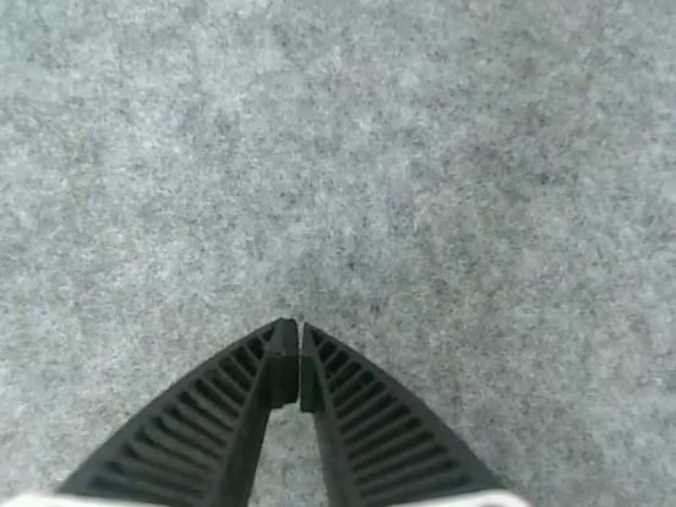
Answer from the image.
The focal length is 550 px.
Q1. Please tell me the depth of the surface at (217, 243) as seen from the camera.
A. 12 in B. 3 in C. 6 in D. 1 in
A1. C

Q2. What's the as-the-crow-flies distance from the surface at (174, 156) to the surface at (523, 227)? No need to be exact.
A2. 4 in

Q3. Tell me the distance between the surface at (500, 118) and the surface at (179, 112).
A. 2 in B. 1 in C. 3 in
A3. C

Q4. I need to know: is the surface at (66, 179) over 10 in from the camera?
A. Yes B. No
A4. B

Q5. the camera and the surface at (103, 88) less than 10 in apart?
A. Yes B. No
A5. A

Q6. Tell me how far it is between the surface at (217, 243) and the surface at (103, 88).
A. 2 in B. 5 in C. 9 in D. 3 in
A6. A

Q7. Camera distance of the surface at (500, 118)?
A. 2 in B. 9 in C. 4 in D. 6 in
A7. D

